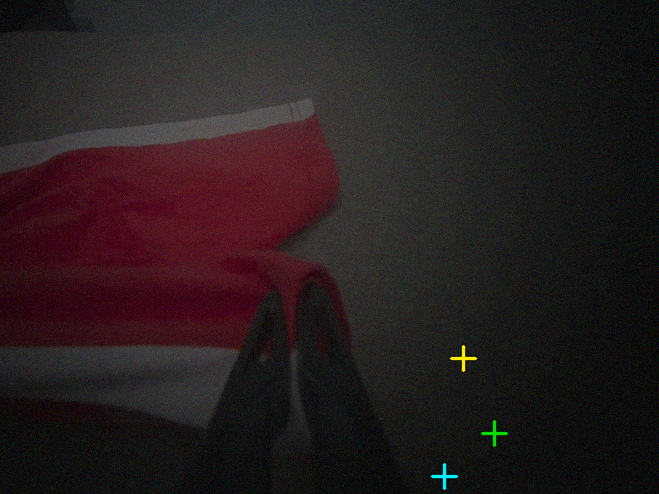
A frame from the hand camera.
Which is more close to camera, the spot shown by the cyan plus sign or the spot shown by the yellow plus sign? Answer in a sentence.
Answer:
Depth-wise, of the spot shown by the cyan plus sign and the spot shown by the yellow plus sign, the nearer is the spot shown by the cyan plus sign.
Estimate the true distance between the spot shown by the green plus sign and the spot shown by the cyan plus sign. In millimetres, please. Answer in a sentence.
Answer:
As the crow flies, the spot shown by the green plus sign to the spot shown by the cyan plus sign is 29 mm.
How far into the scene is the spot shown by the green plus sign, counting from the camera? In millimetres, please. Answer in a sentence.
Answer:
The camera sees the spot shown by the green plus sign at a depth of 195 mm.
